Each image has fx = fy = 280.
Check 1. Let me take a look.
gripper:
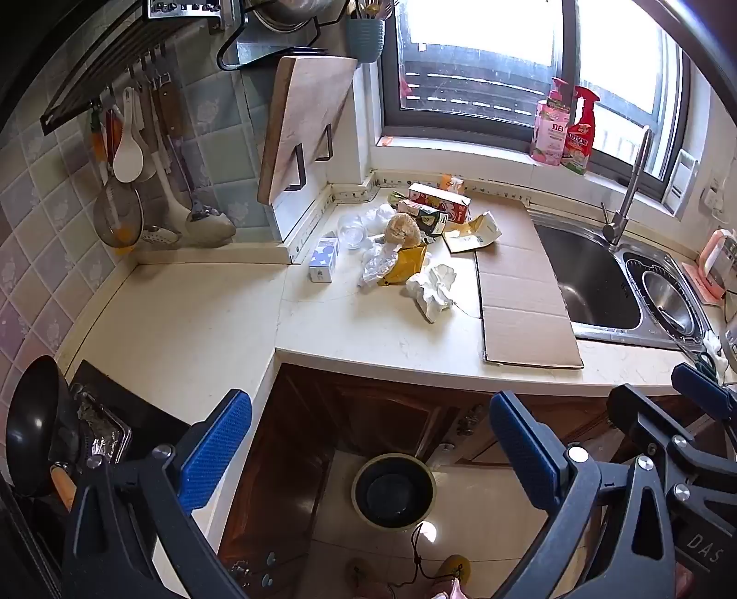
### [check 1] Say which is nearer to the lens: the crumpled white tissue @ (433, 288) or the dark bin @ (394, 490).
Pretty sure it's the crumpled white tissue.

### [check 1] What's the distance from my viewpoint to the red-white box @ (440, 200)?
0.564 m.

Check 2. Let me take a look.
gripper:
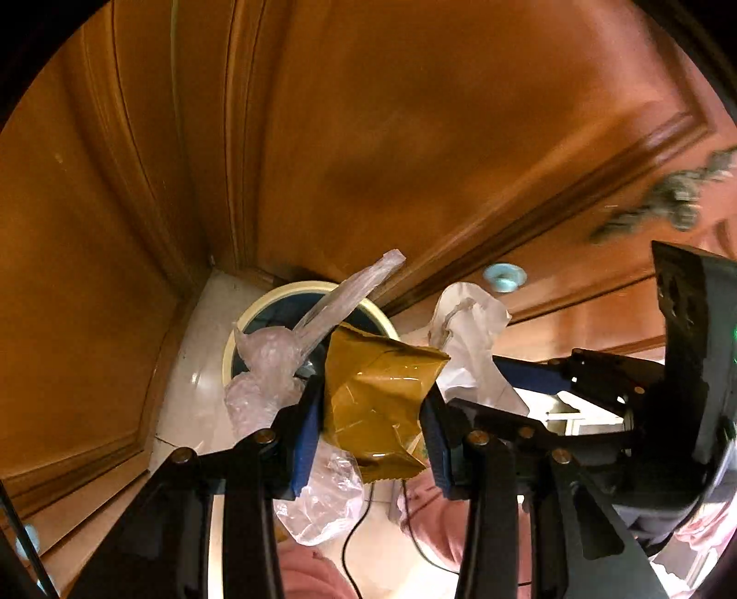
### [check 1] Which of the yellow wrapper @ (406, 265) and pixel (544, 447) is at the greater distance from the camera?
It's the yellow wrapper @ (406, 265).

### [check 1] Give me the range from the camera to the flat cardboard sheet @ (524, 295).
That's 0.422 m.

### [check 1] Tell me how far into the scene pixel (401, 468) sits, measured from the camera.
It's about 0.819 m away.

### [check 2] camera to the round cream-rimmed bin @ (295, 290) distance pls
Close to 0.342 m.

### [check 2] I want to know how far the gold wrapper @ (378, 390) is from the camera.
It's 0.102 m away.

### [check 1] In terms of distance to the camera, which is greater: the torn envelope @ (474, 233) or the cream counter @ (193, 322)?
That's the torn envelope.

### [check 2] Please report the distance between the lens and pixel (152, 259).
0.253 m, roughly.

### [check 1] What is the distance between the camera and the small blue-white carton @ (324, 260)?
It's 0.461 m away.

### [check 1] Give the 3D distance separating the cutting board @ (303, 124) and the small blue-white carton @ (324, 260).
I get 0.227 m.

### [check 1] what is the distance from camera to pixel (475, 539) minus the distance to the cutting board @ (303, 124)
Around 0.356 m, I think.

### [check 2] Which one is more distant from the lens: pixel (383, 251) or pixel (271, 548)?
I'd go with pixel (383, 251).

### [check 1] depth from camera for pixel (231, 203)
0.441 m.

